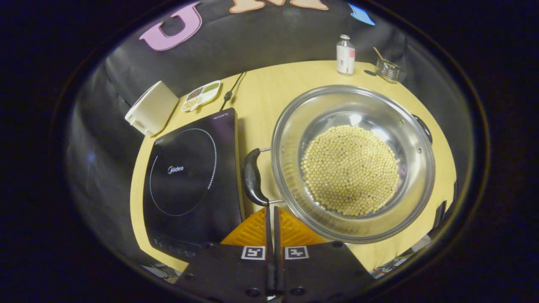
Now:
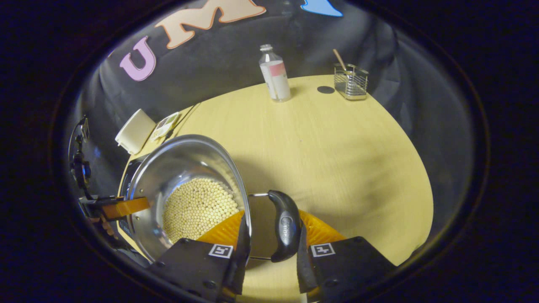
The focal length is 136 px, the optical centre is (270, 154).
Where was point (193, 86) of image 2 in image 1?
[244, 53]
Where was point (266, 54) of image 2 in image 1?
[344, 40]
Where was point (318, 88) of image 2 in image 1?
[364, 71]
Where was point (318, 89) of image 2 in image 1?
[365, 72]
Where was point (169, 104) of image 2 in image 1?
[204, 73]
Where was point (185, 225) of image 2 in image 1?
[356, 175]
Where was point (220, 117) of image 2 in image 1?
[296, 82]
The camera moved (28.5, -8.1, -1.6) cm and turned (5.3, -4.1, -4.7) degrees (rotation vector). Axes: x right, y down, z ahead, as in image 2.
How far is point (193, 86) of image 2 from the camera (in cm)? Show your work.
Match in image 1: (244, 53)
Lens distortion: too large to triangulate
Depth ≈ 43.7 cm
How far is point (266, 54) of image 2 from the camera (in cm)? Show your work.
Match in image 1: (344, 40)
Lens distortion: too large to triangulate
Depth ≈ 24.0 cm
